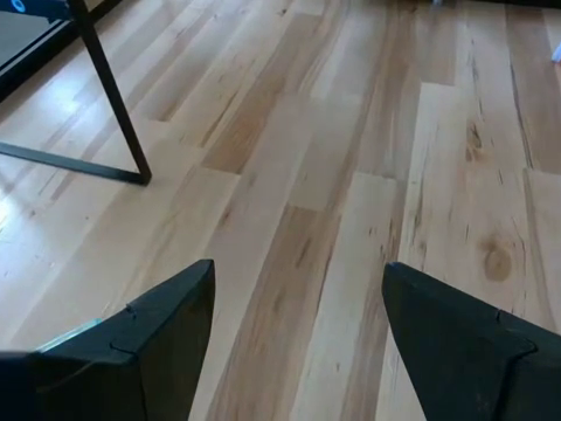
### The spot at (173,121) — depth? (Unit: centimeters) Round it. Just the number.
36

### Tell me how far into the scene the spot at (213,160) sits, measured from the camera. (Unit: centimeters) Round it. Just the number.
32

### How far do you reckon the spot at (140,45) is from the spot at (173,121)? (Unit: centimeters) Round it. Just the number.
15

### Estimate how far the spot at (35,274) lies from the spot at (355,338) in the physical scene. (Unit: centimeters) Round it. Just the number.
22

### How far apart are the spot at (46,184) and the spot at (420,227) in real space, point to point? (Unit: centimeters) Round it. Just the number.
30

